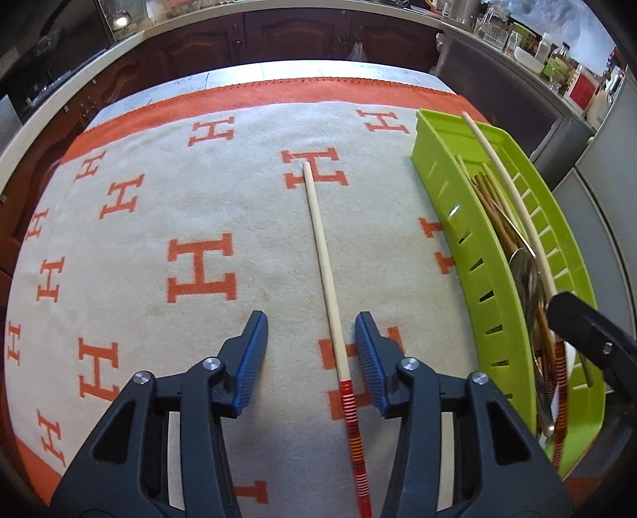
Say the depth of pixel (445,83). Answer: 66.0 cm
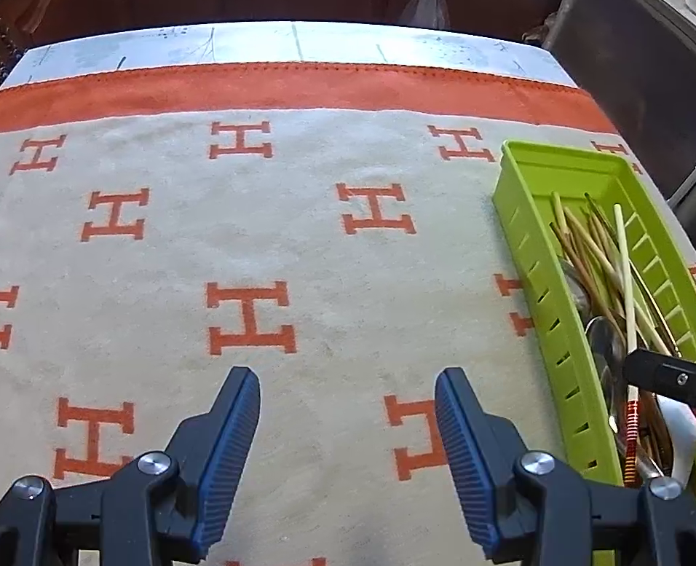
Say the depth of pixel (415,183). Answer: 30.8 cm
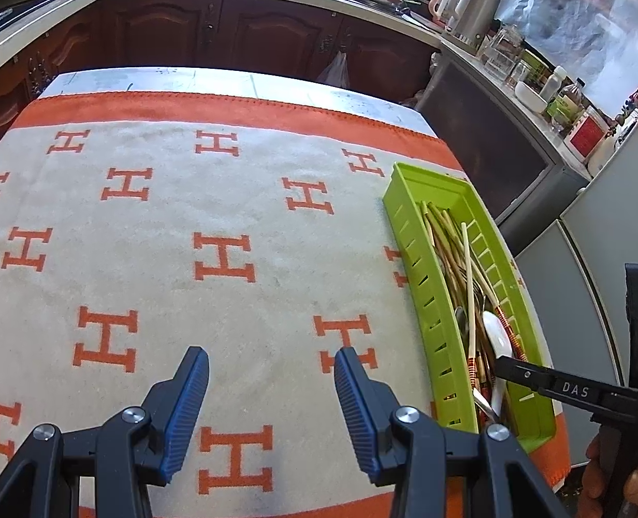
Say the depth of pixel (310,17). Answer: 74.7 cm
